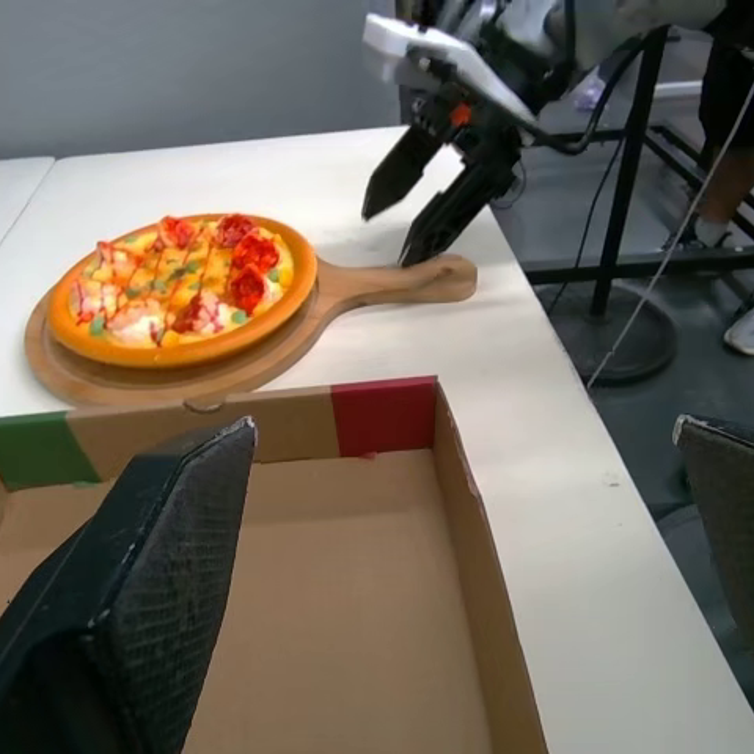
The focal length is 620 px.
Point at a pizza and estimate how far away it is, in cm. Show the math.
Location: (186, 281)
Endpoints: (51, 325), (292, 249)
Apparent size = sqrt((292 - 51)^2 + (325 - 249)^2) = 253 px
Real size: about 15.2 cm
Depth = focal length * real size / apparent size = 620 * 15.2 / 253 = 37.2 cm
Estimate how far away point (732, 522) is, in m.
0.087
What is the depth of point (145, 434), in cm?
28.5
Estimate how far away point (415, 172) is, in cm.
42.9
